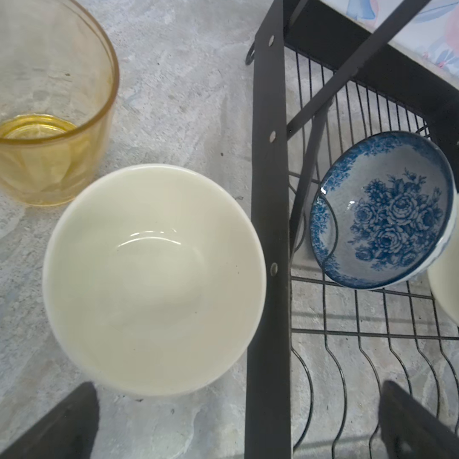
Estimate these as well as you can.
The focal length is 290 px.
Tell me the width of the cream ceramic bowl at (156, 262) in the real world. 0.112 m
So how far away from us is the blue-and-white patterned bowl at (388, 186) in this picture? 0.253 m
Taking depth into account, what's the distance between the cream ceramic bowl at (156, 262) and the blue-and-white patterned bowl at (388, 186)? 0.206 m
